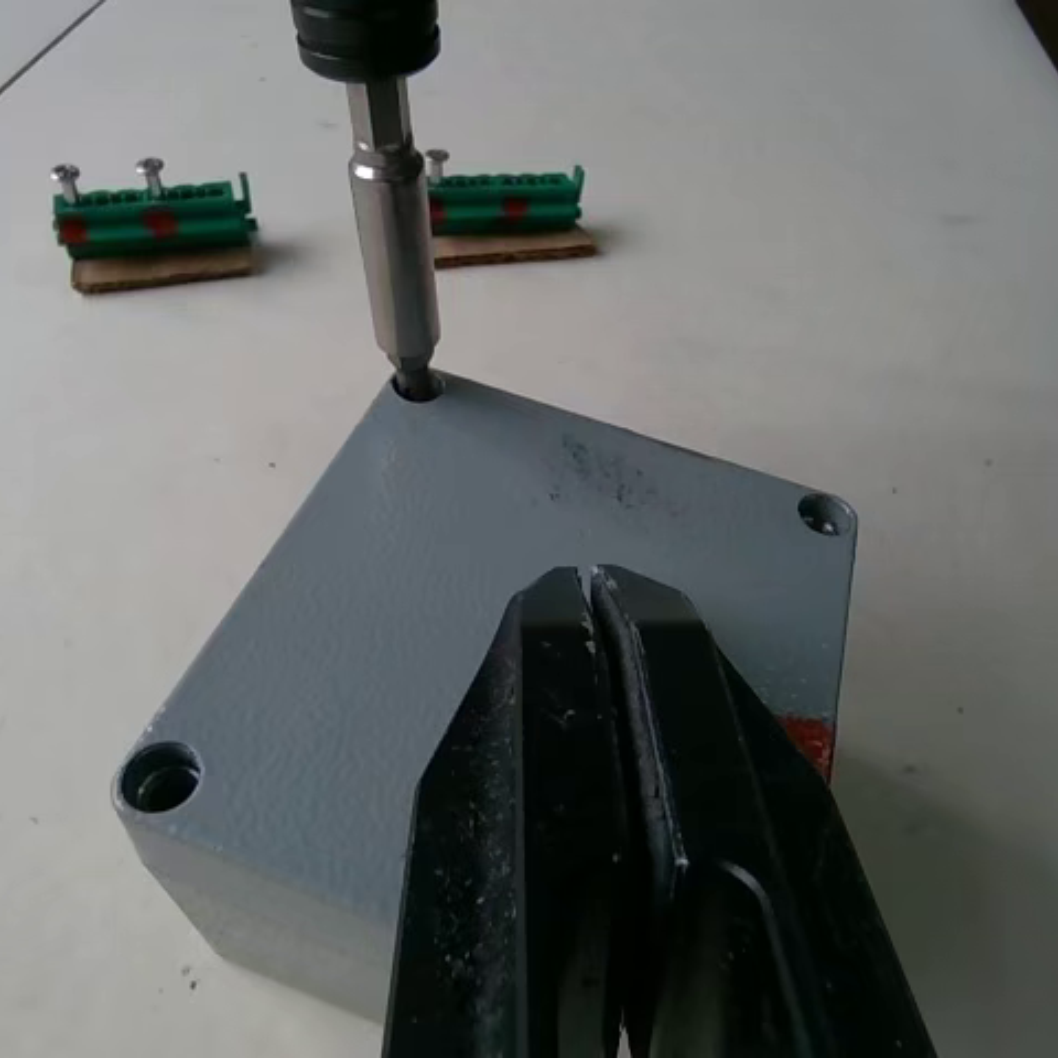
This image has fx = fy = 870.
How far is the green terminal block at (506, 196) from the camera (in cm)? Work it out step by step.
Physical size ≈ 1.6 cm
Endpoints: (505, 176), (509, 233)
Size in pixels = √((509 − 505)² + (233 − 176)²) = 57 px
Distance from the camera = focal length × physical size / size in pixels = 870 × 1.6 / 57 = 24.4 cm
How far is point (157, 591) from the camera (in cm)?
16.6
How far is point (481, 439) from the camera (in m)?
0.127
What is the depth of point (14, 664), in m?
0.153
